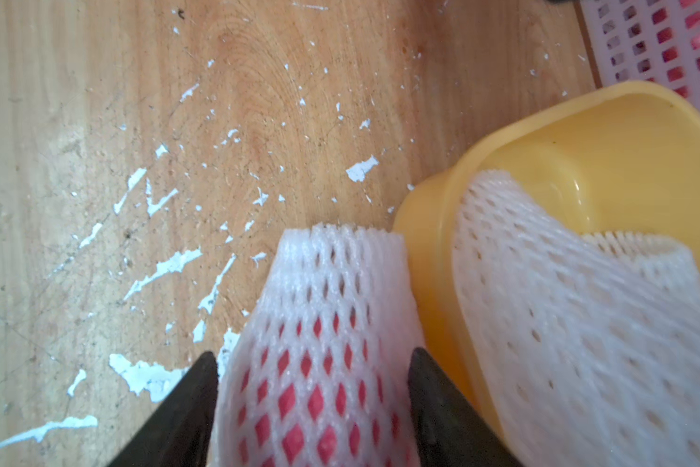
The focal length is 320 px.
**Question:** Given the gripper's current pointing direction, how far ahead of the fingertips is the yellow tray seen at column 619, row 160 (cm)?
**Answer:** about 11 centimetres

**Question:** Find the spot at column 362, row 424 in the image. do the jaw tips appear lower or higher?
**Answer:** higher

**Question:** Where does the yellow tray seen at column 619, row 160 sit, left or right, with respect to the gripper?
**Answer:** right

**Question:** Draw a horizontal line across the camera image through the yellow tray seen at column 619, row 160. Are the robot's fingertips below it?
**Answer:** yes

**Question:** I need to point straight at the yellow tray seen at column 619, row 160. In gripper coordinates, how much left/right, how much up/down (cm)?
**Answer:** 17 centimetres right, then 2 centimetres up

